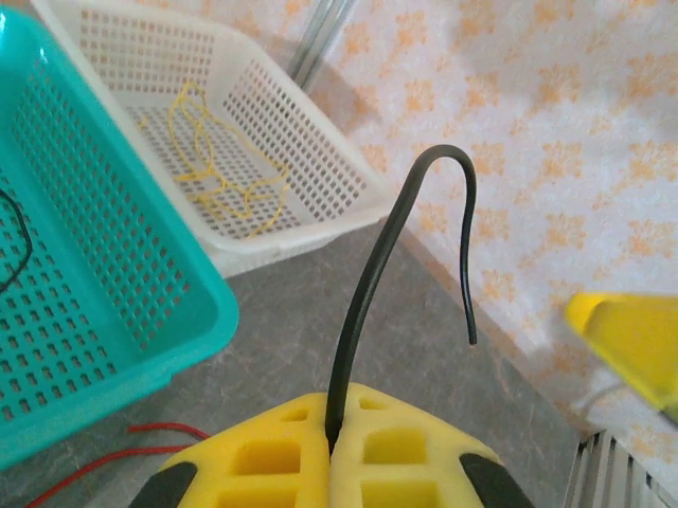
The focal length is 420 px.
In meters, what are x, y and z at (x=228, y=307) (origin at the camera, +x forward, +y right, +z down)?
(0.262, -0.066, 0.033)

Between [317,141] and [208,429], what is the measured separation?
34.9cm

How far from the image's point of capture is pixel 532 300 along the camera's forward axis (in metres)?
0.602

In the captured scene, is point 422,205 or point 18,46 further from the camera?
point 422,205

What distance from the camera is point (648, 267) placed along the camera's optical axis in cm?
50.9

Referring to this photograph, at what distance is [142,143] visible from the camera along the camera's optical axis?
1.045 ft

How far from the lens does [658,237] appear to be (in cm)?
49.6

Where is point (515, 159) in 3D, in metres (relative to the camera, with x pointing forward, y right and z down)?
(0.567, 0.248, -0.131)

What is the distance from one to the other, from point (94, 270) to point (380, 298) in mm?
316

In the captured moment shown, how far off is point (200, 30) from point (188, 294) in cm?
40.1

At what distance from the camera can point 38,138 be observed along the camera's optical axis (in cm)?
35.1

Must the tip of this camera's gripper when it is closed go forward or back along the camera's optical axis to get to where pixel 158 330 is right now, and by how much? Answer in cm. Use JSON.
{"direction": "forward", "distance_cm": 20.2}

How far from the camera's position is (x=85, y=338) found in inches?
11.99

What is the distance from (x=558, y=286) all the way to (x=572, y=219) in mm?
95

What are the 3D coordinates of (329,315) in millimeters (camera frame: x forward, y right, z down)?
(454, -4, 66)

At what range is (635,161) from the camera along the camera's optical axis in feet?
1.608

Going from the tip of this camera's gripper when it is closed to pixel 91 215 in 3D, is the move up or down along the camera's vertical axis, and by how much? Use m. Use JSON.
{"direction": "up", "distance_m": 0.066}

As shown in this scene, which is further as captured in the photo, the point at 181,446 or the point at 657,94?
the point at 657,94

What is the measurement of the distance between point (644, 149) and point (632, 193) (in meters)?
0.051

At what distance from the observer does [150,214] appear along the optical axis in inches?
11.37

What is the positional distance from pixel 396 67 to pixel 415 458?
65.2cm

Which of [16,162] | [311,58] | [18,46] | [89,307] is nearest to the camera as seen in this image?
[89,307]

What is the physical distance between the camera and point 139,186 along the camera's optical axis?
0.292 metres

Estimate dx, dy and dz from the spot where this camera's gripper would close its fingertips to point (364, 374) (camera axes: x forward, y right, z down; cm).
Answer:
(33.3, 3.1, 8.8)

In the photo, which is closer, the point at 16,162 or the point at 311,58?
the point at 16,162

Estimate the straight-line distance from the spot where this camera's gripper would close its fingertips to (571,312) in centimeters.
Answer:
16.3

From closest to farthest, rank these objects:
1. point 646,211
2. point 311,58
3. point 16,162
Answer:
point 16,162
point 646,211
point 311,58
